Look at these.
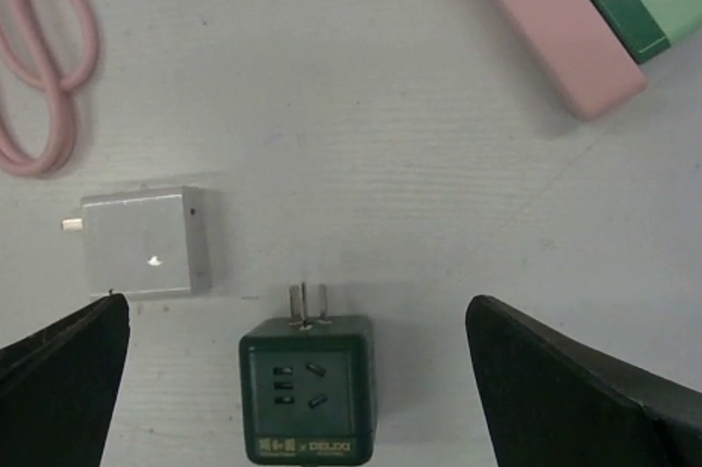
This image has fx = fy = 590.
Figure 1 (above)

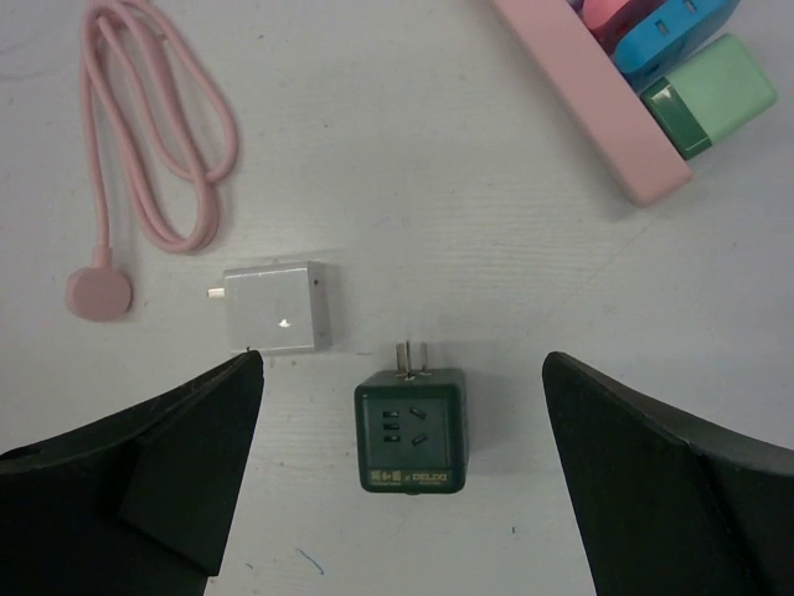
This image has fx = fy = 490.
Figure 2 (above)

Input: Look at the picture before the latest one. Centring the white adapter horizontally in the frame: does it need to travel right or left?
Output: right
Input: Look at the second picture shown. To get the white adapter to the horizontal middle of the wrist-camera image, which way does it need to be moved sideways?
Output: right
